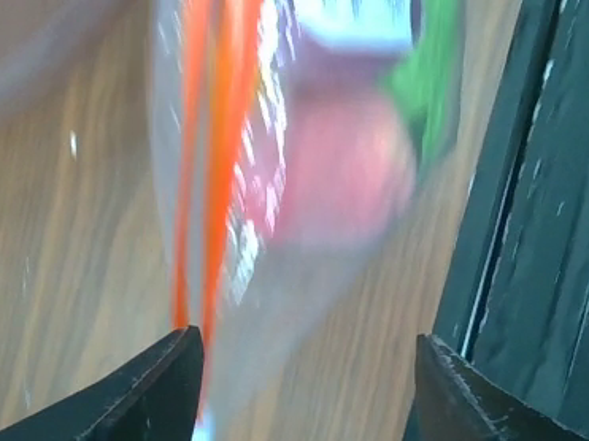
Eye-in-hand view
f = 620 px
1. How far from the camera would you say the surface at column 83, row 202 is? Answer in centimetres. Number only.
35.9
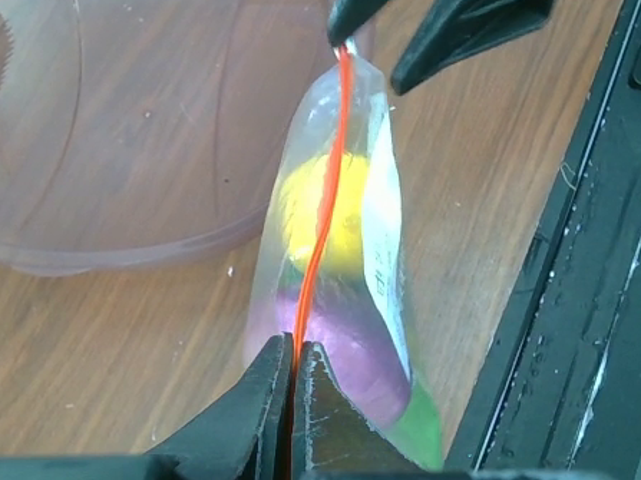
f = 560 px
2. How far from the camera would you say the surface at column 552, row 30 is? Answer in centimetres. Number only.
54.4
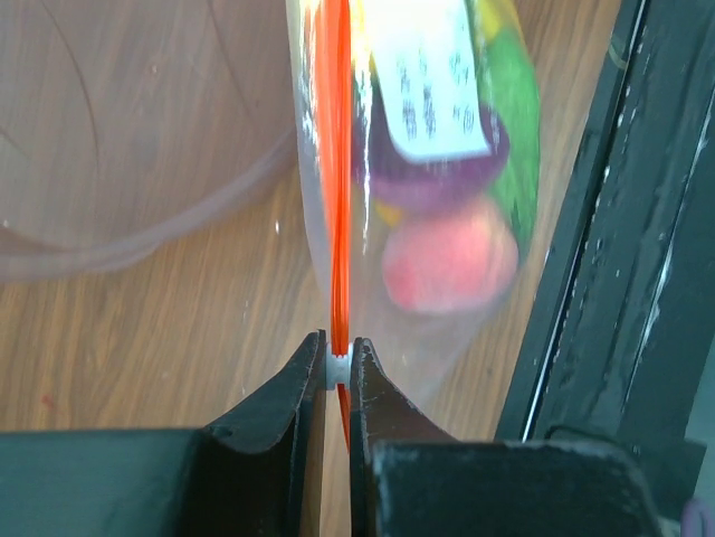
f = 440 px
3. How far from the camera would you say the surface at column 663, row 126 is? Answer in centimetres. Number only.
33.8
